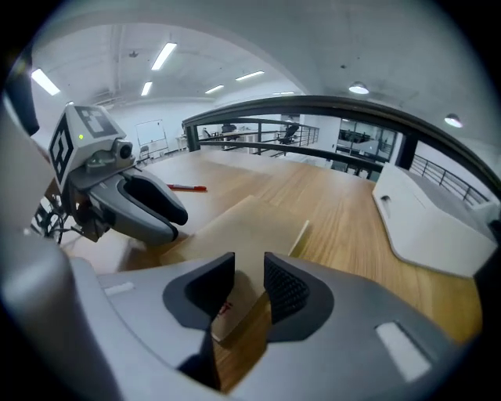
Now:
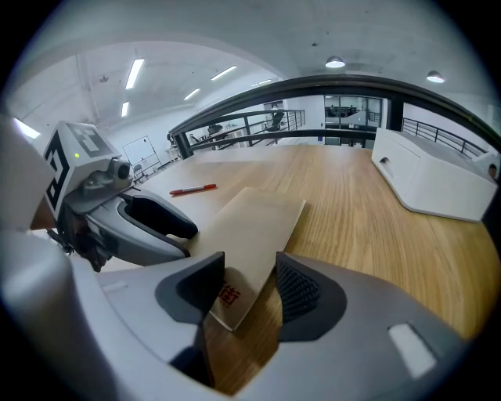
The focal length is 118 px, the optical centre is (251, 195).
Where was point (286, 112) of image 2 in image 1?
[301, 126]
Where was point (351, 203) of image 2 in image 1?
[337, 239]
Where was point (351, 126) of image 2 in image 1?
[361, 153]
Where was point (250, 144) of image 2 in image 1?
[259, 151]
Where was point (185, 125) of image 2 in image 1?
[199, 118]
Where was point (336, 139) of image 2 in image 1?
[343, 165]
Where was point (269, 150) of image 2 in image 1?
[273, 163]
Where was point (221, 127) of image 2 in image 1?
[234, 127]
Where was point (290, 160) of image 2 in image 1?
[288, 177]
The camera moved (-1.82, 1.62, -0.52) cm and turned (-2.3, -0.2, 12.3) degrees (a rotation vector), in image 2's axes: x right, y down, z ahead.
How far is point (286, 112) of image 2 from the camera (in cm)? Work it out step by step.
Same point in image 1: (301, 126)
Lens distortion: too large to triangulate
Estimated depth: about 351.6 cm
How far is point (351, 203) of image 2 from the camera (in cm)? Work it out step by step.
Same point in image 1: (337, 239)
Lens distortion: too large to triangulate
Estimated depth: about 14.0 cm
